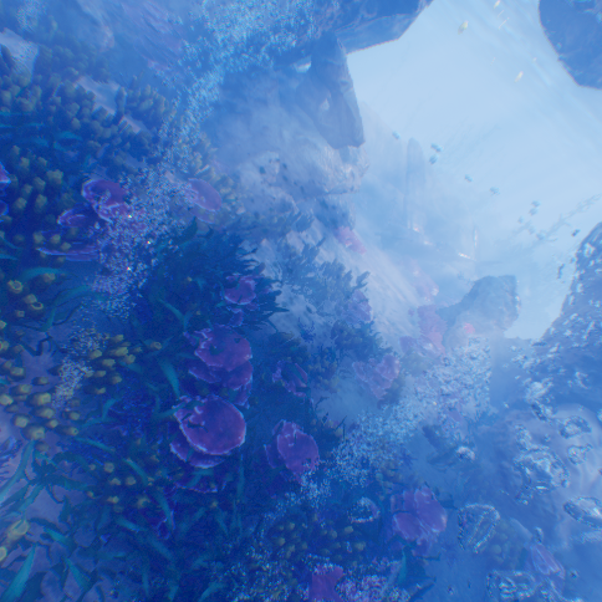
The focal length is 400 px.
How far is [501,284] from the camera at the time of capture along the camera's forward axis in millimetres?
16366

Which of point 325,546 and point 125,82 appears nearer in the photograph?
point 325,546

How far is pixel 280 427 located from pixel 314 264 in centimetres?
734

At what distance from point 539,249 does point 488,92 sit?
43.8 m

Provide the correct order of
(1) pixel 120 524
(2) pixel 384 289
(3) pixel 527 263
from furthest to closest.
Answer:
(3) pixel 527 263
(2) pixel 384 289
(1) pixel 120 524

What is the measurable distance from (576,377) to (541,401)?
1323 mm

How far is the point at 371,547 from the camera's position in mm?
7699

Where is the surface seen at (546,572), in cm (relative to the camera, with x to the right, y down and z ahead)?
(551, 610, 821)

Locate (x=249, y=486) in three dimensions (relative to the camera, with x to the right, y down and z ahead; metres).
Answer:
(-0.91, 3.34, 6.94)

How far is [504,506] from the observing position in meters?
9.75

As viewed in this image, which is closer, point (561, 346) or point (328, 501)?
point (328, 501)

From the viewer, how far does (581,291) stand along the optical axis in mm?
13267

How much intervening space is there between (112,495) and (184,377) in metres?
1.96

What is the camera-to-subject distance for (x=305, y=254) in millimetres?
14463

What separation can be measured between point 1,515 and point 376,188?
23304 mm

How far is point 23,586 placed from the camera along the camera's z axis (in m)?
4.46

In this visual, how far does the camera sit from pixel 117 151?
9.09 m

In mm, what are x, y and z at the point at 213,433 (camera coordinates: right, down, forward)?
(-1329, 2044, 6037)

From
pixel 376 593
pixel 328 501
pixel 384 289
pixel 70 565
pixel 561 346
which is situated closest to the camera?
pixel 70 565

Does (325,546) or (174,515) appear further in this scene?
(325,546)

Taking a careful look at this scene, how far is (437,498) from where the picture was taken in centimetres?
892

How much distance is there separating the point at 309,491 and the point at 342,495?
1026mm

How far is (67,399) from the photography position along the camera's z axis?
5370mm
